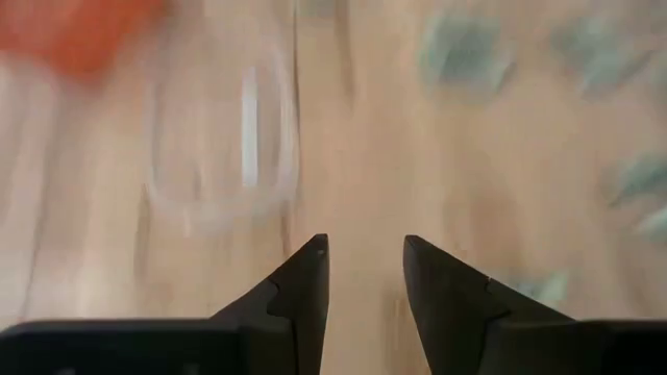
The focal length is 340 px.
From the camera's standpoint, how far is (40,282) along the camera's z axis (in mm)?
250

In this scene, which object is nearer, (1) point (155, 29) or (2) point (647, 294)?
(2) point (647, 294)

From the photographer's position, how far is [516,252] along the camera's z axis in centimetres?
18.9

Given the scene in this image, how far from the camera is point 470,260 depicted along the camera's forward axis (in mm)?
193

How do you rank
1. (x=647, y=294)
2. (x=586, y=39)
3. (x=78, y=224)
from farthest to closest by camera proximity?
(x=78, y=224)
(x=586, y=39)
(x=647, y=294)

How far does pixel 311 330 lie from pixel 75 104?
33.1 cm

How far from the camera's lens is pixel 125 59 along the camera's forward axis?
293mm

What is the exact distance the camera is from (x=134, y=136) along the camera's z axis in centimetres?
26.8

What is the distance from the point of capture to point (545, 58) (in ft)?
0.70

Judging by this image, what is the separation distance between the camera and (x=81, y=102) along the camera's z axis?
11.46 inches

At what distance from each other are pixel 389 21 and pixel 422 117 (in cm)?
8.2

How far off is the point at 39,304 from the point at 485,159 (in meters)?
0.33

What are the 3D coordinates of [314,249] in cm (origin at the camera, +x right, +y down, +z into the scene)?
(-0.6, 1.6, 9.4)

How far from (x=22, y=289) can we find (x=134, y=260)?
0.316 feet

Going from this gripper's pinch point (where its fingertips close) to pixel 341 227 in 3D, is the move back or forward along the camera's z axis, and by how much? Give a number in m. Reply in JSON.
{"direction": "forward", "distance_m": 0.104}

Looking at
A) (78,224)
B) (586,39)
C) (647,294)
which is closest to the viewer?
(647,294)

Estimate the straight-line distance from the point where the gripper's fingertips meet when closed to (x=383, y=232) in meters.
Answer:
0.10

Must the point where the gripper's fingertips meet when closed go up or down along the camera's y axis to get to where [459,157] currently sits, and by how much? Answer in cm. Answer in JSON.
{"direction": "up", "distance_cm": 4.0}

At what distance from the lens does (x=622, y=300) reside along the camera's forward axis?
0.566 ft

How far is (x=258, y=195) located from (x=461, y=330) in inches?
7.18

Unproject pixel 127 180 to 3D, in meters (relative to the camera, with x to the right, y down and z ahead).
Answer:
(-0.161, -0.008, 0.259)

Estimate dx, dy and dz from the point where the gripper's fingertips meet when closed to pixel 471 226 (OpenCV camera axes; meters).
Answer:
(0.069, 0.001, 0.088)

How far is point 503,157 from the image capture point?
0.20 metres

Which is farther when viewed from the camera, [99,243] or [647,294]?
[99,243]

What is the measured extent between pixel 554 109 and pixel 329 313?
18.5 centimetres

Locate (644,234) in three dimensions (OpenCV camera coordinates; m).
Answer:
(0.164, 0.023, 0.178)

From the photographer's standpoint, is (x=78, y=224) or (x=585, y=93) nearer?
(x=585, y=93)
